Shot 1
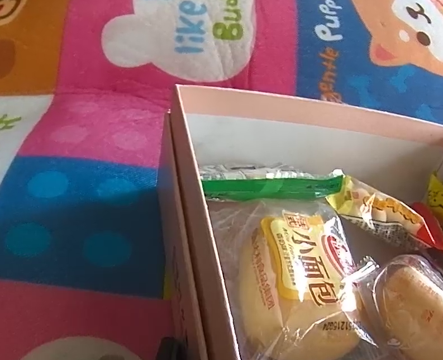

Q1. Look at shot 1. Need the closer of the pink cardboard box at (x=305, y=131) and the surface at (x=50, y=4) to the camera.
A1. the pink cardboard box at (x=305, y=131)

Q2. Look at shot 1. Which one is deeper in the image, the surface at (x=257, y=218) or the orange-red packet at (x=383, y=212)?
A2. the orange-red packet at (x=383, y=212)

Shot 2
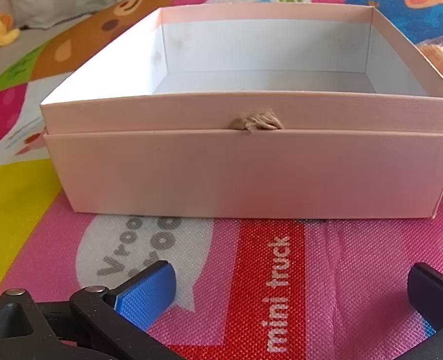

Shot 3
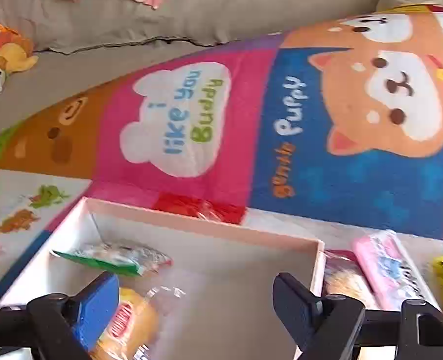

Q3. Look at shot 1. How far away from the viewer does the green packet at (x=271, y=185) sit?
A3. ~19 cm

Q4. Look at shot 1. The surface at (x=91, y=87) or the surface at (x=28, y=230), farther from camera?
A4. the surface at (x=91, y=87)

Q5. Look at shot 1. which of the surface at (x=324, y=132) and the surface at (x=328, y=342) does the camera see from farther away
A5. the surface at (x=324, y=132)

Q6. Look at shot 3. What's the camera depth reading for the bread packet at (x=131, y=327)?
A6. ~24 cm

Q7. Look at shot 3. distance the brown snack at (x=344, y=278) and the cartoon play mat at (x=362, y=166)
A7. ~11 cm

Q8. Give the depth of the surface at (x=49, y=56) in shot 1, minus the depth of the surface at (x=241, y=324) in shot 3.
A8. 6 cm

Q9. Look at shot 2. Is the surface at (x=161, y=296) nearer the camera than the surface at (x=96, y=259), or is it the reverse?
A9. the surface at (x=161, y=296)

